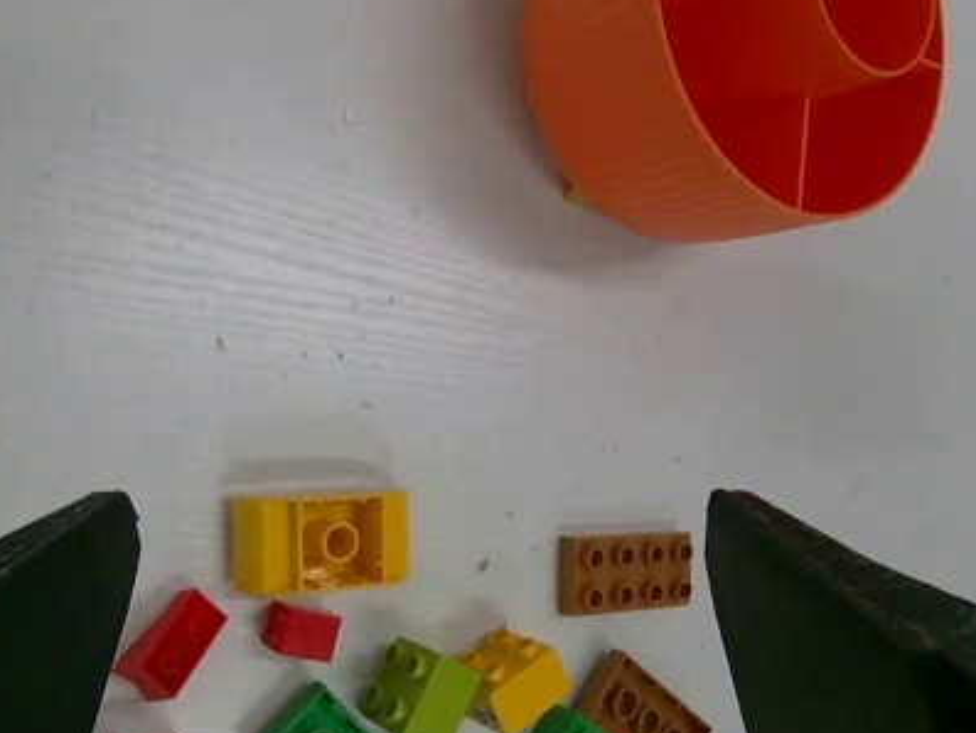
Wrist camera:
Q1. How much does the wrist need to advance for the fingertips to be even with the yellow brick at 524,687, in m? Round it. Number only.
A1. 0.06

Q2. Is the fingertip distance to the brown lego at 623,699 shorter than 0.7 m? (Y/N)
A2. Y.

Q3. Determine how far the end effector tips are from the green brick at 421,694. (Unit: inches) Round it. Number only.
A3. 8

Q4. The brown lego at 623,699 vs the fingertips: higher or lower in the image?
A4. Lower.

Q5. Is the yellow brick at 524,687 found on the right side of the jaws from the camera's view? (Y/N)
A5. Y.

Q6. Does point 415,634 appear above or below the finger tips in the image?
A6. Below.

